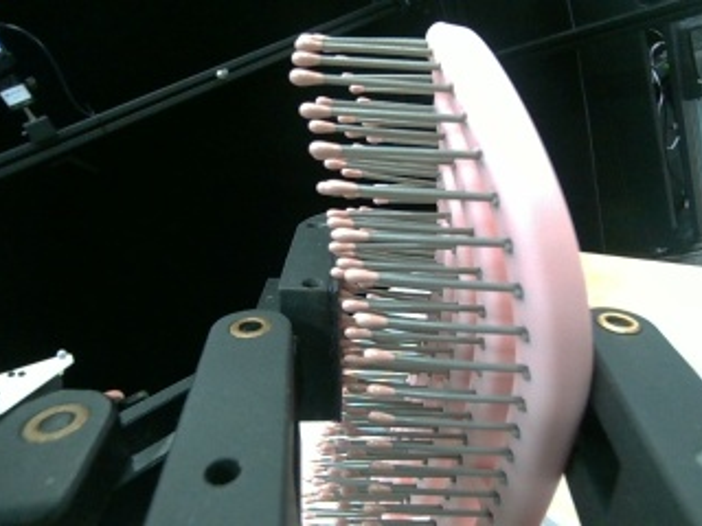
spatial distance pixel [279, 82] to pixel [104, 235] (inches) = 22
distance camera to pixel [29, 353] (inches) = 44
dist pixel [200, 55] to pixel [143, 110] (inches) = 7
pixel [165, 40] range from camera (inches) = 40
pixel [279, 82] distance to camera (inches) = 46
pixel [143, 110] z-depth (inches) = 39
